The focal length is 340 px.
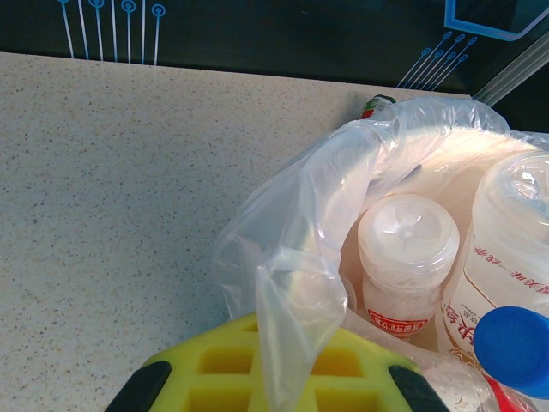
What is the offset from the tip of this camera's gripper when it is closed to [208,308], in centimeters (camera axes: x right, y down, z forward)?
(-7.4, 8.1, 27.9)

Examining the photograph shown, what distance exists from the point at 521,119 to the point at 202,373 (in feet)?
3.143

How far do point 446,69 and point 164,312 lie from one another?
28.77 inches

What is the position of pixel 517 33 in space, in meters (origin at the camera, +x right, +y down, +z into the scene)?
(0.494, -0.350, 0.672)

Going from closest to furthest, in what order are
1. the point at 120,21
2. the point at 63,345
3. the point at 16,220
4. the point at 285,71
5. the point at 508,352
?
1. the point at 508,352
2. the point at 63,345
3. the point at 16,220
4. the point at 120,21
5. the point at 285,71

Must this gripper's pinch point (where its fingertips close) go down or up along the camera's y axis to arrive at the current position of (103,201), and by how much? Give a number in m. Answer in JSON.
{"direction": "up", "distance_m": 0.039}

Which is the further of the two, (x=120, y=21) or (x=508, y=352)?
(x=120, y=21)

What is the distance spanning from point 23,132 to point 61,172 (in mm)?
68

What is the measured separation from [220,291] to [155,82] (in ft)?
1.052

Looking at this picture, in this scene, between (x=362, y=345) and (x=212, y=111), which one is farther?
(x=212, y=111)

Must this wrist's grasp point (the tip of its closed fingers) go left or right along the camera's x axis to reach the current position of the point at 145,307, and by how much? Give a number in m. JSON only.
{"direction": "left", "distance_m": 0.137}

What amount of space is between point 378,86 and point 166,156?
0.473 meters

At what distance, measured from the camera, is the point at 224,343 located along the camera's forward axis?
0.071 metres

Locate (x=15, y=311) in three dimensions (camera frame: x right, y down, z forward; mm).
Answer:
(-243, 99, 310)

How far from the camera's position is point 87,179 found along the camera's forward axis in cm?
39.0

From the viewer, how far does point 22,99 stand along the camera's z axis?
1.336ft

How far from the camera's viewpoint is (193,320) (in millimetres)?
361

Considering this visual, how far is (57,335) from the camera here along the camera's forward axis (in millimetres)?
313

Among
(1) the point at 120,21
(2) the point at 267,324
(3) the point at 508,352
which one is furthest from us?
(1) the point at 120,21

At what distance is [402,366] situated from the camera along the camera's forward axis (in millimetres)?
62

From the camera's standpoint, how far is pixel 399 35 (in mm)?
595

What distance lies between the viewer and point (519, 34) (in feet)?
2.223

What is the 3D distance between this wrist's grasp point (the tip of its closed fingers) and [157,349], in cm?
29.3

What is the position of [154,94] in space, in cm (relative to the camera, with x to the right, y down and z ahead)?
(-17.3, -16.0, 48.1)

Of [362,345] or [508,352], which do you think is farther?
[508,352]

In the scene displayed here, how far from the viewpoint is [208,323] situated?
1.197ft

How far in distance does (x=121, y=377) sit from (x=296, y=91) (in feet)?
1.625
